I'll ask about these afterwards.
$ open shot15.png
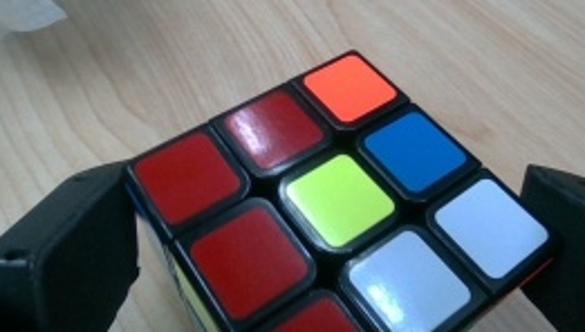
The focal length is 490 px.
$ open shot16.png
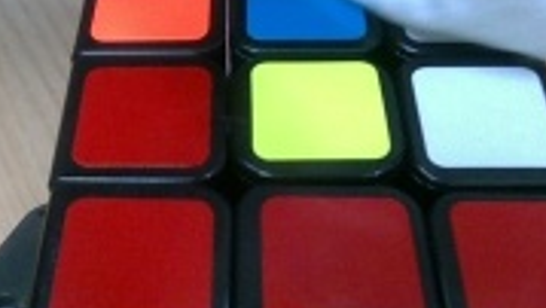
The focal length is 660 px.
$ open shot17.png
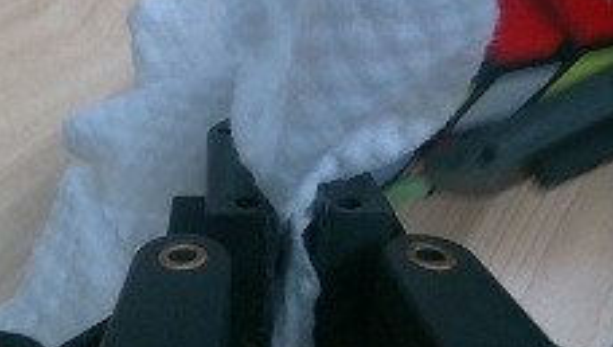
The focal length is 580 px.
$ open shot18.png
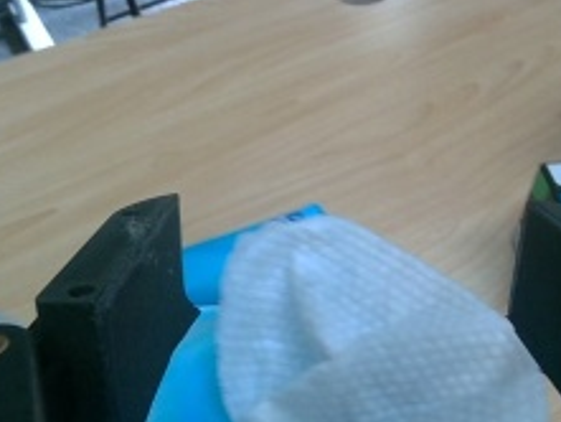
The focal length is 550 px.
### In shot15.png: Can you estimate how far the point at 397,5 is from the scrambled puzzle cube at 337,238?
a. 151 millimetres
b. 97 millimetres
a.

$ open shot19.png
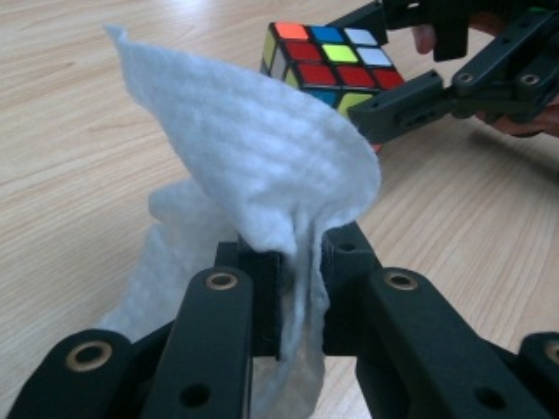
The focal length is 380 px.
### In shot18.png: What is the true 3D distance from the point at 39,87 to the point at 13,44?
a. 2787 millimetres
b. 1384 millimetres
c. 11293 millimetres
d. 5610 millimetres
b.

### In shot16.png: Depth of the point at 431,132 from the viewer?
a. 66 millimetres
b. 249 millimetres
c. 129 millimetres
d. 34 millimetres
a.

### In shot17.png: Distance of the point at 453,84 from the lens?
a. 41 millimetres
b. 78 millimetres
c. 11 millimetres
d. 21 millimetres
b.

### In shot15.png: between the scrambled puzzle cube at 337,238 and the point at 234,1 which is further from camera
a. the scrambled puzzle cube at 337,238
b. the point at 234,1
b.

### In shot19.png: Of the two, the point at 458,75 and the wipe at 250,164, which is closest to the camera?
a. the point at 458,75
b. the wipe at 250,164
b.

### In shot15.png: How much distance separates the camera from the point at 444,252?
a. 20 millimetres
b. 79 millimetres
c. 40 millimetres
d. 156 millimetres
b.

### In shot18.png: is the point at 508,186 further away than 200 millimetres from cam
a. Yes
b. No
a.

